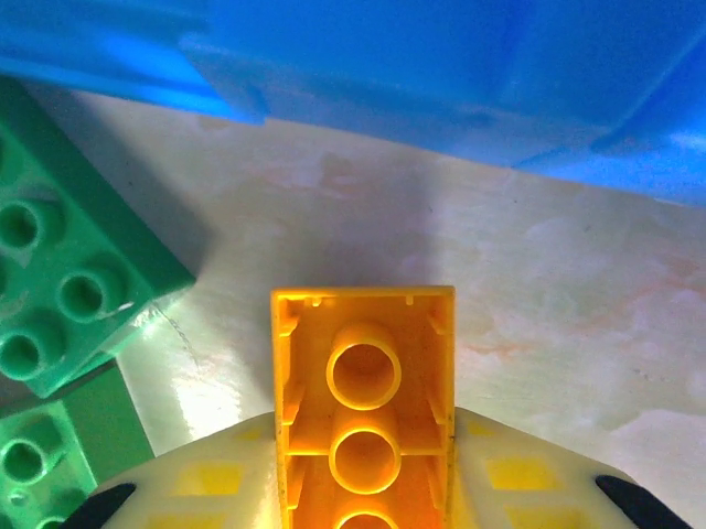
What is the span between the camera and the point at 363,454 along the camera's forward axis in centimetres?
7.7

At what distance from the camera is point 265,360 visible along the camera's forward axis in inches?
3.89

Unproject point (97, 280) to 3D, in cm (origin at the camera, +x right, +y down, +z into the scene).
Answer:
(-4.5, 0.3, 7.4)

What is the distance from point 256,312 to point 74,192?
0.043 metres

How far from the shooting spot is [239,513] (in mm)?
56

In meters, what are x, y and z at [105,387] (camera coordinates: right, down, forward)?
(-0.055, 0.027, 0.093)

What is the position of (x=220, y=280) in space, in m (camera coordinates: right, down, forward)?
(-0.031, 0.003, 0.097)

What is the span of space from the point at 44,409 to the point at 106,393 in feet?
0.042

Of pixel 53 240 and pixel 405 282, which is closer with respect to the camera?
pixel 53 240

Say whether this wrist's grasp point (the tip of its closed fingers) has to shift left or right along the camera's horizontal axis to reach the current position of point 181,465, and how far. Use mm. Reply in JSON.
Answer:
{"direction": "left", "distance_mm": 30}

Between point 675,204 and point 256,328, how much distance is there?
97 millimetres

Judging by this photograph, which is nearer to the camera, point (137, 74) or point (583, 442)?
point (137, 74)

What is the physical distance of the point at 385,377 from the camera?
0.250ft

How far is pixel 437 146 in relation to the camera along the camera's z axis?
67 mm

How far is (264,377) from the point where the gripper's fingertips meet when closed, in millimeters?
26

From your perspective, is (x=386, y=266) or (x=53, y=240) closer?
(x=53, y=240)

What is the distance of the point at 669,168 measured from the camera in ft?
0.157

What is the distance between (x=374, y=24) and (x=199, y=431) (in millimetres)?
96

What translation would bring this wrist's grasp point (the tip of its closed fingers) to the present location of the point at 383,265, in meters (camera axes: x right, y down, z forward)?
(0.004, -0.037, 0.003)

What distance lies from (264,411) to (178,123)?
2.67 inches

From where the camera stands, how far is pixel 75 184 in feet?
0.266

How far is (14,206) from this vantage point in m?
0.073

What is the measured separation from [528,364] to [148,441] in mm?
91

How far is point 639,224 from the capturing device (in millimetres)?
94
